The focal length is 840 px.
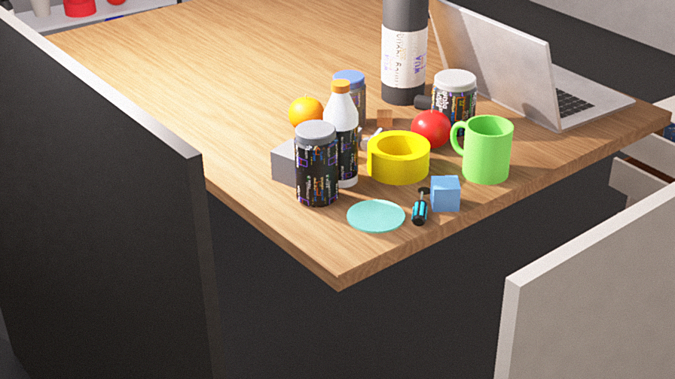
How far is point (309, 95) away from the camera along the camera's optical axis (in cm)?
171.9

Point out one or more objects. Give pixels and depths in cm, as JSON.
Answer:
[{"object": "screwdriver", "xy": [419, 212], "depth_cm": 130.4}, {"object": "bottle", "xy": [345, 131], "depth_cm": 135.4}, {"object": "jar", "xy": [316, 163], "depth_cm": 130.8}]

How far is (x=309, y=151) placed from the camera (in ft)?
4.26

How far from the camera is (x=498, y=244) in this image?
9.065 ft

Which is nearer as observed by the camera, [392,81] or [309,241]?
[309,241]

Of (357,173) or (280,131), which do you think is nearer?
(357,173)

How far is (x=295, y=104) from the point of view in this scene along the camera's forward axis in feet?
5.10

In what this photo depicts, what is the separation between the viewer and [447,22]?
1.65 metres

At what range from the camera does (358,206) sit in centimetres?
135.2

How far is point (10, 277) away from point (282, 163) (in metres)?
0.94

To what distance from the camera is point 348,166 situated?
1.39 metres

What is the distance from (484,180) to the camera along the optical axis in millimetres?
1409

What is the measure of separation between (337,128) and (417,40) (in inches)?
13.86

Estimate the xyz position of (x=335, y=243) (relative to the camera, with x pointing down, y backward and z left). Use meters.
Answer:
(0.082, -1.272, 0.003)

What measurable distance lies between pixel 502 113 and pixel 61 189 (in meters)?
0.83

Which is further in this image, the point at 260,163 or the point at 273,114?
the point at 273,114

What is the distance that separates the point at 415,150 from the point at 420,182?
0.07 metres

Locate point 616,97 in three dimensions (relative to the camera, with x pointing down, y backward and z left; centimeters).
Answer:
(-18.3, -167.0, -55.4)
